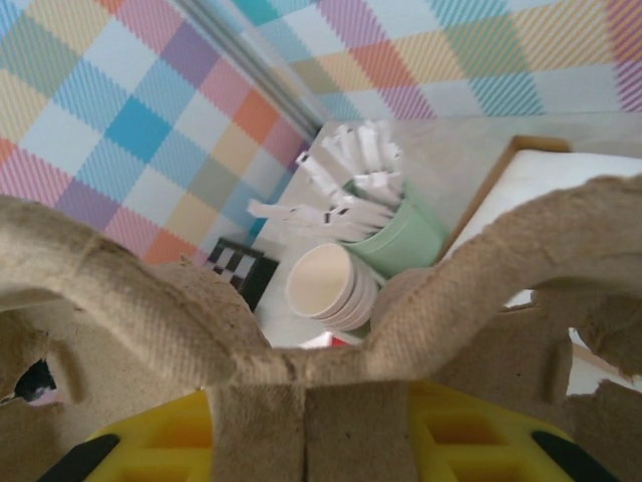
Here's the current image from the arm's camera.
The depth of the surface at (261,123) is eighty-six centimetres.
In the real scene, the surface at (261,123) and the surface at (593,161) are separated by sixty-three centimetres, point to point.
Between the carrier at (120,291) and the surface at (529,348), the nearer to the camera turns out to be the carrier at (120,291).
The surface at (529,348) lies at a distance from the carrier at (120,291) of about nine centimetres.
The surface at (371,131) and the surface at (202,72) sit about forty-nine centimetres from each other.
